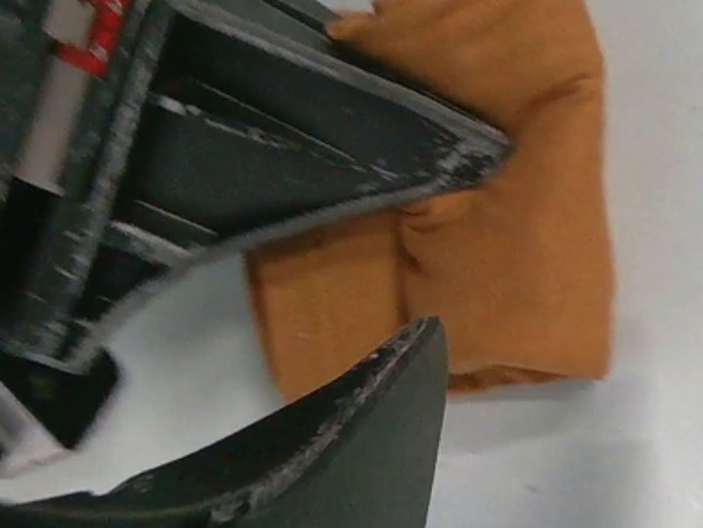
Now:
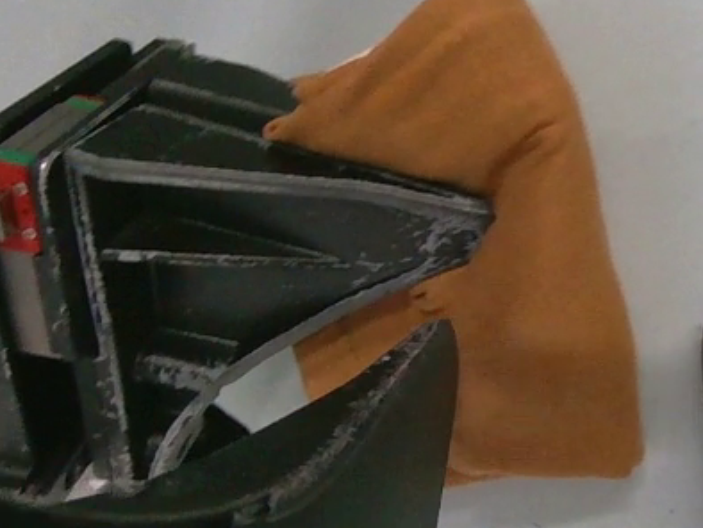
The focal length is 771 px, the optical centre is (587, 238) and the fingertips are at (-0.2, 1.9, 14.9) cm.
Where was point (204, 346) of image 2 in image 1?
[176, 226]
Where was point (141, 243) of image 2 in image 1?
[186, 97]
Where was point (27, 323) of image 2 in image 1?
[40, 146]
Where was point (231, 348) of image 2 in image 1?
[204, 233]
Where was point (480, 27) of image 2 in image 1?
out of view
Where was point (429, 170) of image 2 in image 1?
[470, 96]
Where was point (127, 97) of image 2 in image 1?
out of view
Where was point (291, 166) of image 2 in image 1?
[353, 62]
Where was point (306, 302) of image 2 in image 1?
[298, 201]
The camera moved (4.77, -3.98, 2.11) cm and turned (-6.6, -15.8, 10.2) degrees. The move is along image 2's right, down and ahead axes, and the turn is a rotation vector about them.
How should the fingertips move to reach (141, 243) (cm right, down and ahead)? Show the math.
Same point in image 1: (186, 97)
Lens distortion: small
Without the rotation = (186, 97) rotated by (6.6, 15.8, -10.2) degrees = (397, 72)
Parallax in x = 397 − 141 = 256 px
Pixels from centre = 397 − 587 = -190 px
Depth = (focal length × move right − pixels from centre × move ahead) ÷ parallax = (771 × 4.77 − (-190) × 2.11) ÷ 256 = (3677.67 − (-400.9)) ÷ 256 = 4078.57 ÷ 256 = 15.9 cm
Right of the camera = (x − centre x) × depth ÷ focal length = (141 − 587) × 15.9 ÷ 771 = -9.2 cm
Down from the camera = (y − centre y) × depth ÷ focal length = (243 − 238) × 15.9 ÷ 771 = 0.1 cm
From the fingertips = (right, down, depth) − fingertips = (-9.2, 0.1, 15.9) − (-0.2, 1.9, 14.9) = (-9.0, -1.8, 1.0) cm
Between the fingers? no
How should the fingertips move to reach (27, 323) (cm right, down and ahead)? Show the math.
Same point in image 1: (40, 146)
Lens distortion: small
Without the rotation = (40, 146) rotated by (6.6, 15.8, -10.2) degrees = (294, 143)
Parallax in x = 294 − 27 = 267 px
Pixels from centre = 294 − 587 = -293 px
Depth = (focal length × move right − pixels from centre × move ahead) ÷ parallax = (771 × 4.77 − (-293) × 2.11) ÷ 267 = (3677.67 − (-618.23)) ÷ 267 = 4295.9 ÷ 267 = 16.1 cm
Right of the camera = (x − centre x) × depth ÷ focal length = (27 − 587) × 16.1 ÷ 771 = -11.7 cm
Down from the camera = (y − centre y) × depth ÷ focal length = (323 − 238) × 16.1 ÷ 771 = 1.8 cm
From the fingertips = (right, down, depth) − fingertips = (-11.7, 1.8, 16.1) − (-0.2, 1.9, 14.9) = (-11.5, -0.1, 1.2) cm
Between the fingers? no
